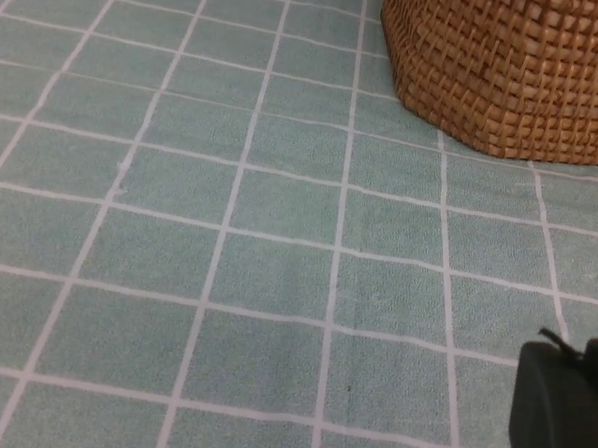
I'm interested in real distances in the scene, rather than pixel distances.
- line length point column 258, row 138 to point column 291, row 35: 10.2 centimetres
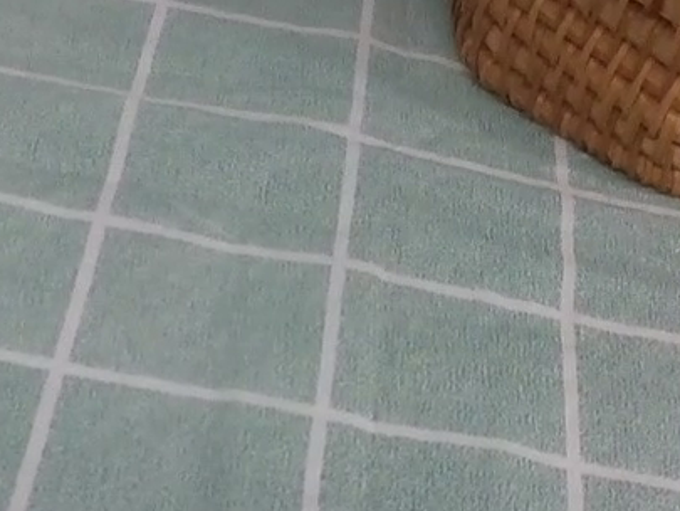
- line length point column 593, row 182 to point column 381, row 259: 6.1 centimetres
